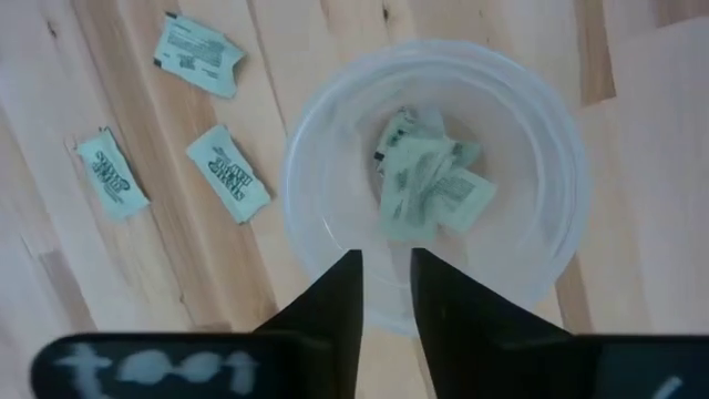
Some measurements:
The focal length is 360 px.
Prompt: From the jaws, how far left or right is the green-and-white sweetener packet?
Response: Right 0.028 metres.

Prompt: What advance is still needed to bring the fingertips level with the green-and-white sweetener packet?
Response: About 0.092 metres.

